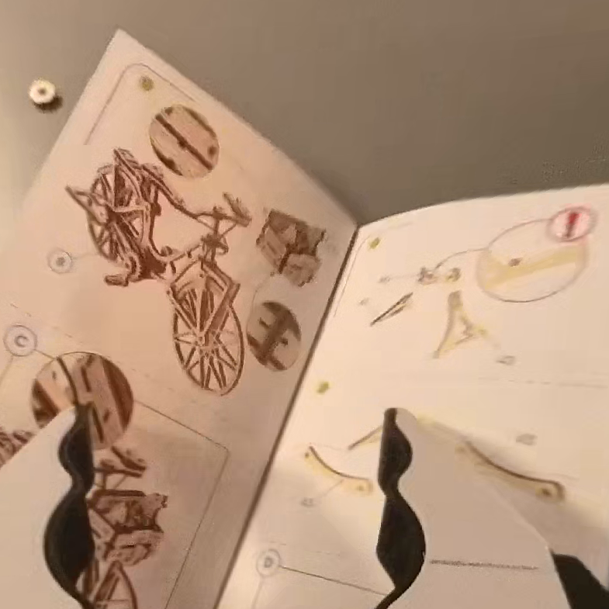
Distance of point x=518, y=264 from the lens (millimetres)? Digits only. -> 170
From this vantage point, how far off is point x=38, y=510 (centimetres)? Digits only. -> 9.1
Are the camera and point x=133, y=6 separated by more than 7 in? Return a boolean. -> True
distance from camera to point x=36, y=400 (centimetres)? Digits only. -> 14.3
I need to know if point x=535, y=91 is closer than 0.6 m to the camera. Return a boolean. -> True
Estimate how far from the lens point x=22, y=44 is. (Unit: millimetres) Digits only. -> 257
